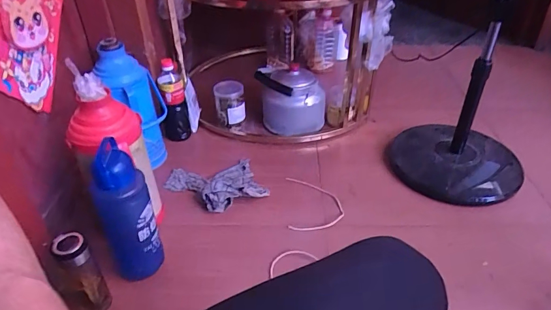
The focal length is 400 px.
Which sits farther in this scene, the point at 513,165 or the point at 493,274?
the point at 513,165

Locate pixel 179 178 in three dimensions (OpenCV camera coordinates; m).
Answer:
(-0.273, 0.066, 1.134)

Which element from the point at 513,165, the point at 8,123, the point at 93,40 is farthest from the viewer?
the point at 513,165

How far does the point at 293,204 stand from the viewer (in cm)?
103.6

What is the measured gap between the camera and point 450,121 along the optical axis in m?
1.337

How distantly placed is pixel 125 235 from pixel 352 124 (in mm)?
782

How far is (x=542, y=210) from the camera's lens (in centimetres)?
93.9

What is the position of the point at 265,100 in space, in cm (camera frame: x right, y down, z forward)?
(-3.2, -17.4, 127.2)

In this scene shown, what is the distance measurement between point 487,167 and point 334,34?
0.670 meters

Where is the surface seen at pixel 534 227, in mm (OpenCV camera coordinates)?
(590, 166, 910)

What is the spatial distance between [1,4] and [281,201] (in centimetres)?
72.9

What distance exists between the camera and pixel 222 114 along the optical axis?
1.307 meters

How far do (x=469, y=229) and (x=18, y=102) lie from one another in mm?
1033

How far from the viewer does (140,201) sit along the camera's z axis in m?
0.783

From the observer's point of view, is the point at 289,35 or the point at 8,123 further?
the point at 289,35

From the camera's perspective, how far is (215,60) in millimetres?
1697

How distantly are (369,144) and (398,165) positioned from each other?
0.430 feet

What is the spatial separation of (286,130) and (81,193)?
0.626m

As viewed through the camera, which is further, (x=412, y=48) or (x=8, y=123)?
(x=412, y=48)

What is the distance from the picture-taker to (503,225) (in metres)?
0.934

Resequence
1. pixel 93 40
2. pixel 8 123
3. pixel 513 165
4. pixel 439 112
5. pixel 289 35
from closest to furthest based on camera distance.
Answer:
1. pixel 8 123
2. pixel 93 40
3. pixel 513 165
4. pixel 439 112
5. pixel 289 35

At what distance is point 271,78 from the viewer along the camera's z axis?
125.9 centimetres

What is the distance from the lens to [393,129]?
130.1cm
